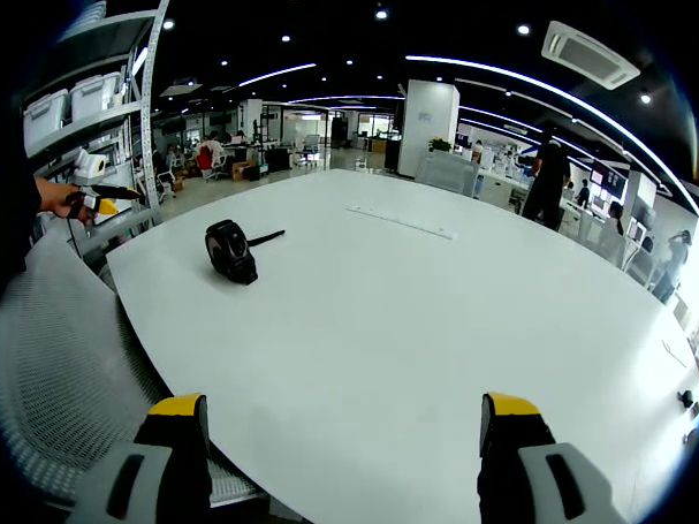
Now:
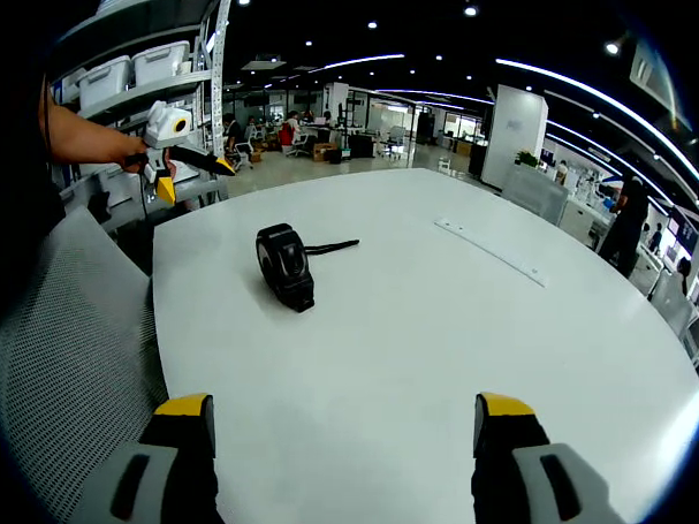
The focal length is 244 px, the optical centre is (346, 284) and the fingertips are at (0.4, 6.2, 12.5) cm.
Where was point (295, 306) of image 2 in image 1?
[243, 281]
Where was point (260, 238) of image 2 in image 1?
[209, 234]
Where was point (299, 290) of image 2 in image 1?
[245, 266]
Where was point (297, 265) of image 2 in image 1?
[241, 247]
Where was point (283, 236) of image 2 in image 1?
[228, 227]
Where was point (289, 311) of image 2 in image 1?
[238, 285]
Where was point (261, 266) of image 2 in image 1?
[211, 256]
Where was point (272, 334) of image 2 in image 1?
[226, 307]
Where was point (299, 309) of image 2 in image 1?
[247, 282]
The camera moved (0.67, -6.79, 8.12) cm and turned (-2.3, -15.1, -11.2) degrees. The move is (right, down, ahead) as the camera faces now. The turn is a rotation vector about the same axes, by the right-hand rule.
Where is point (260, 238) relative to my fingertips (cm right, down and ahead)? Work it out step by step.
Match in image 1: (209, 234)
Lens distortion: too large to triangulate
Depth ≈ 28.3 cm
Right of the camera ≈ -10.5 cm
Down from the camera ≈ -5.6 cm
From the fingertips = (right, down, depth) - fingertips = (-10.5, -5.6, 28.3) - (0.4, 6.2, 12.5) = (-10.9, -11.8, 15.8) cm
Between the fingers? no
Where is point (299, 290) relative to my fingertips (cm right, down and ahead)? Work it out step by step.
Match in image 1: (245, 266)
Lens distortion: too large to triangulate
Depth ≈ 28.4 cm
Right of the camera = (x - centre x) · depth / focal length = (299 - 346) · 28.4 / 244 = -5.5 cm
Down from the camera = (y - centre y) · depth / focal length = (290 - 284) · 28.4 / 244 = 0.7 cm
From the fingertips = (right, down, depth) - fingertips = (-5.5, 0.7, 28.4) - (0.4, 6.2, 12.5) = (-5.9, -5.5, 15.9) cm
Between the fingers? no
